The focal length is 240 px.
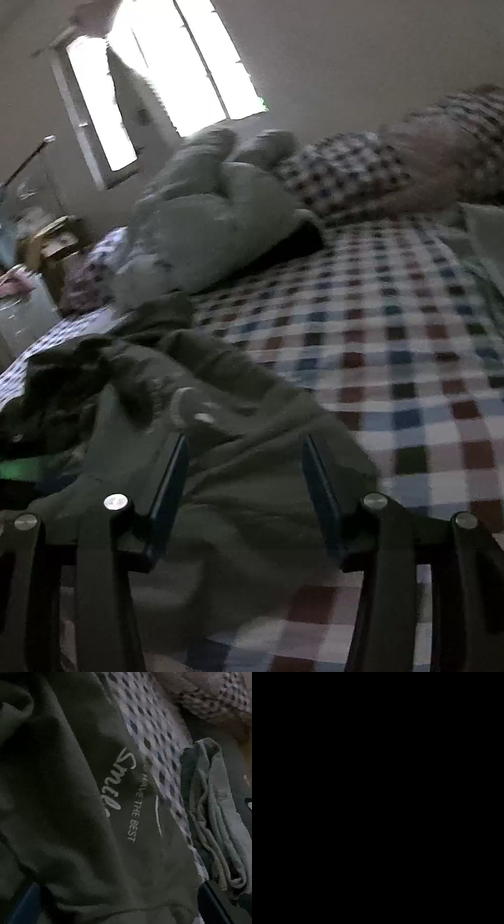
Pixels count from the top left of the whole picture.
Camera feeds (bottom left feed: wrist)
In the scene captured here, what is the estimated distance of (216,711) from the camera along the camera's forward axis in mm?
991

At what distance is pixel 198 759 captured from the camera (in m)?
0.530

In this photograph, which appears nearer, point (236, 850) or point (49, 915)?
point (49, 915)

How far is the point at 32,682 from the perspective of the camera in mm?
126

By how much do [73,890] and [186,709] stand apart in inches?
43.01

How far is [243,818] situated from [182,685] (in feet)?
1.804

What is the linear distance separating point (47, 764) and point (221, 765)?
516 millimetres

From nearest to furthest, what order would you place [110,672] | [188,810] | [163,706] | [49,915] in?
1. [49,915]
2. [110,672]
3. [188,810]
4. [163,706]

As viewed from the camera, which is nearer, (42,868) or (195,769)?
(42,868)

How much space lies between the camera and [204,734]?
1.062m

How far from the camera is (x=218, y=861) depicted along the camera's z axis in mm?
437

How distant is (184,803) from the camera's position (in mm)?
540

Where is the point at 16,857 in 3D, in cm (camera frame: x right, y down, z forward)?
(-5.3, 2.8, 10.6)

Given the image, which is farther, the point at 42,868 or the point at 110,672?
the point at 110,672

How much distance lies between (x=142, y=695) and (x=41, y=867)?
0.524 metres

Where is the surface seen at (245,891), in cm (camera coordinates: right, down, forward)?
(23.8, 17.9, 41.3)

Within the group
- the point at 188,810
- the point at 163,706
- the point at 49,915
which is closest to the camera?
the point at 49,915

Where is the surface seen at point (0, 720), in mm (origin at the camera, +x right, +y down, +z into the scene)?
(-60, -39, 103)

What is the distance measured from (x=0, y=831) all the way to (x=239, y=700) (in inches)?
44.99

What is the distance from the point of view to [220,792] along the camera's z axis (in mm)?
527

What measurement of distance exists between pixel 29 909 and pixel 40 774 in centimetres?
6.6

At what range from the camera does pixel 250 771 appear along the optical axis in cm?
117.1

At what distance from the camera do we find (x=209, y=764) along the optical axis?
53.7 centimetres
